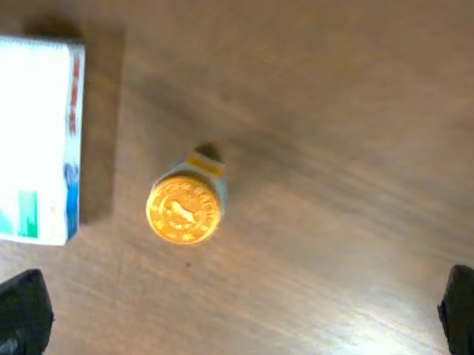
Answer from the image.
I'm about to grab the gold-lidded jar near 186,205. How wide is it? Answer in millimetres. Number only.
50
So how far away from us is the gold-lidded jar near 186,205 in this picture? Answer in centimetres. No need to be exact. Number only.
21
